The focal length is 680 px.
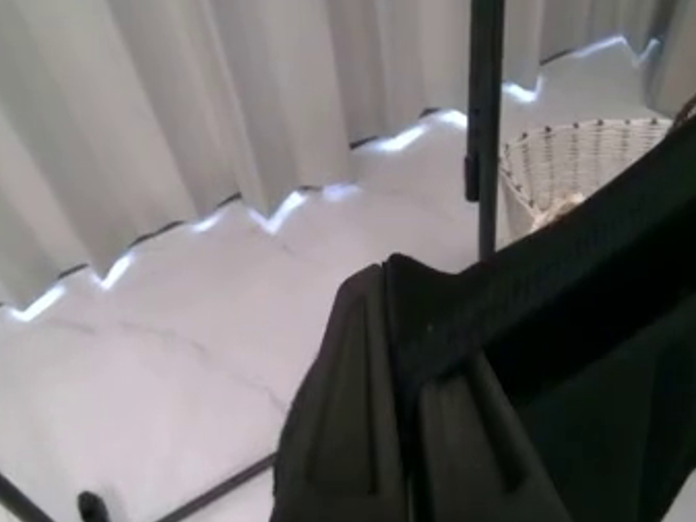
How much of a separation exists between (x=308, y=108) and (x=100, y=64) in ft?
1.457

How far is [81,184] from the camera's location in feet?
4.502

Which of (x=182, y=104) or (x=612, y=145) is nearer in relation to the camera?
(x=612, y=145)

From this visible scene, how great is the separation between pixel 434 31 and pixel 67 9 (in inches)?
31.34

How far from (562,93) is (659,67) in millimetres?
253

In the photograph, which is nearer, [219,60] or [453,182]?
[219,60]

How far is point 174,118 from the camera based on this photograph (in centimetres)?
138.1

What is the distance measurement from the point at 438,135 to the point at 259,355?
76.3cm

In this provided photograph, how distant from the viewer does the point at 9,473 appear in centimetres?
118.9

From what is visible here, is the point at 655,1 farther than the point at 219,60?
Yes

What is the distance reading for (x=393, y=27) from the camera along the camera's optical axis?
1.492 metres

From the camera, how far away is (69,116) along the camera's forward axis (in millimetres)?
1266

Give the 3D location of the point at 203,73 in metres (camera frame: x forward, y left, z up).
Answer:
(1.322, 0.280, 0.363)

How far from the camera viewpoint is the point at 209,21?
1.194 m

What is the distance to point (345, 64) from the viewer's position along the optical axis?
4.933ft

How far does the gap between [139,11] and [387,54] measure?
22.54 inches

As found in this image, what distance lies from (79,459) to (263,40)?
864 mm

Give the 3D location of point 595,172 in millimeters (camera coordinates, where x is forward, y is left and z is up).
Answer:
(1064, -385, 137)

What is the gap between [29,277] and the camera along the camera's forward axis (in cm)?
143.9

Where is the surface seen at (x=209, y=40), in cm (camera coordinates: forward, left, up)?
(123.4, 25.0, 39.8)

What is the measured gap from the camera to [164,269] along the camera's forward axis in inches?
59.53
